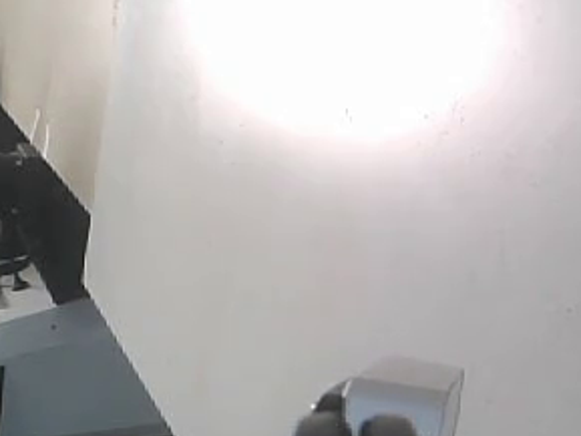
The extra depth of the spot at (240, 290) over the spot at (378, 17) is 126 millimeters.
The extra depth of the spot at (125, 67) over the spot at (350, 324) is 479 millimeters.
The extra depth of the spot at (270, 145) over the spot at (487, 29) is 208 millimeters.
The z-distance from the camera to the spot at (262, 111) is 692 millimeters.
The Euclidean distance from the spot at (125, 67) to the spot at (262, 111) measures 367 millimeters.
